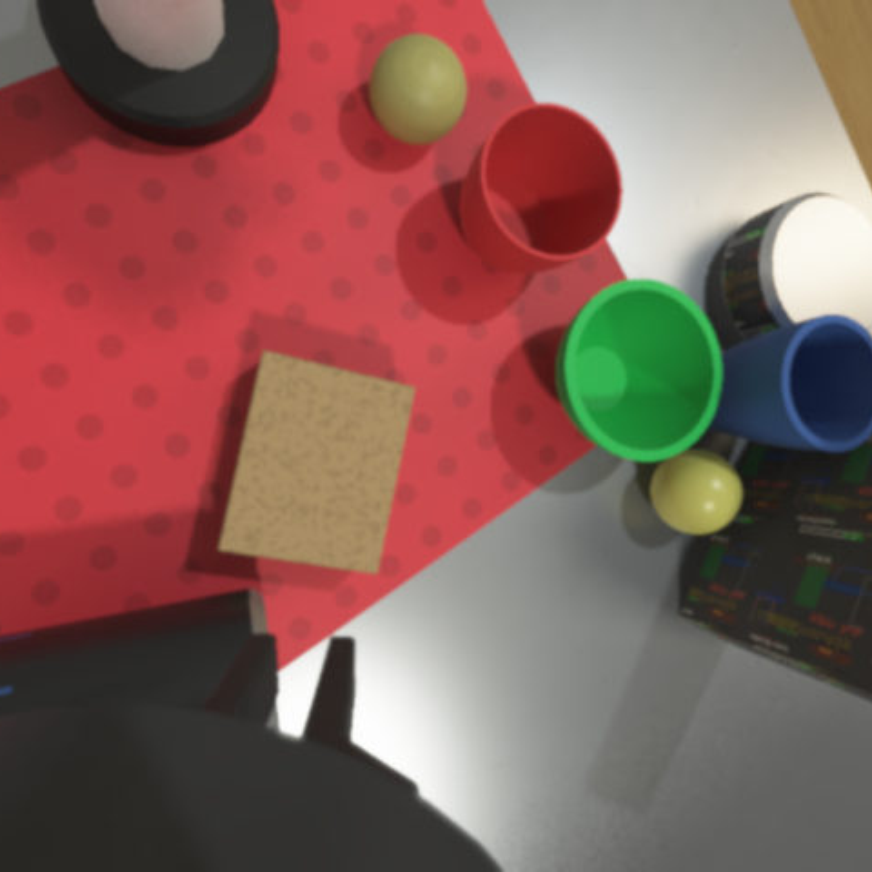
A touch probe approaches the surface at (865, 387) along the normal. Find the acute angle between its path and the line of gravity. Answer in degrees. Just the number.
88
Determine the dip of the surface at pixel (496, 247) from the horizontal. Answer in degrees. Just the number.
86
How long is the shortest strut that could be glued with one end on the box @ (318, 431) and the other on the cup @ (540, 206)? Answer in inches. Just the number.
2.7
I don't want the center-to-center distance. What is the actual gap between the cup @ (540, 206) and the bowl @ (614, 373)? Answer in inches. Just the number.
0.7
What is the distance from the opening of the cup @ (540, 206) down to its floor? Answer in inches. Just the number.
1.9
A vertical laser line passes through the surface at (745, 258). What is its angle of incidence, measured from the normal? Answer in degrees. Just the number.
90
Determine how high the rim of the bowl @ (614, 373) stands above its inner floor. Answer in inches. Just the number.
1.6
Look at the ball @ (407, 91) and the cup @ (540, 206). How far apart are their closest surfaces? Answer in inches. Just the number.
0.7
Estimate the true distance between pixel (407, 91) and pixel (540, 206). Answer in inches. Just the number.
3.4
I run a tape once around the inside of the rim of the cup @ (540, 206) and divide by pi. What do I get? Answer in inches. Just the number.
2.4
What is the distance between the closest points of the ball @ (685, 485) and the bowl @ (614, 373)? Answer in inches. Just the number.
0.6
